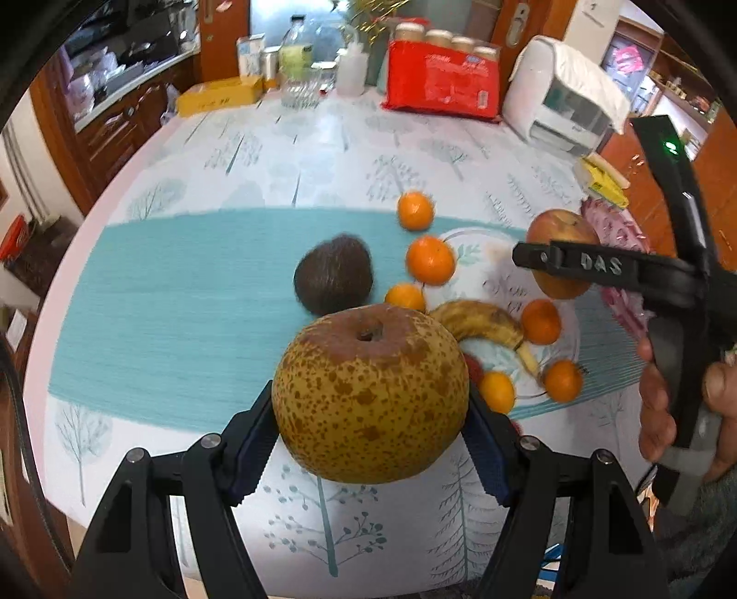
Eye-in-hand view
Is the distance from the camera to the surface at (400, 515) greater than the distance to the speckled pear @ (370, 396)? Yes
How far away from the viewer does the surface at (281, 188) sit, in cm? 30.1 centimeters
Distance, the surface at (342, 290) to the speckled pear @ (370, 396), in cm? 12.7 centimeters
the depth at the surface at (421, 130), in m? 0.428 meters
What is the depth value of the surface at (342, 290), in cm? 19.2 centimeters
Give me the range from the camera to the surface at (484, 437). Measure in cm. 7.9 centimeters
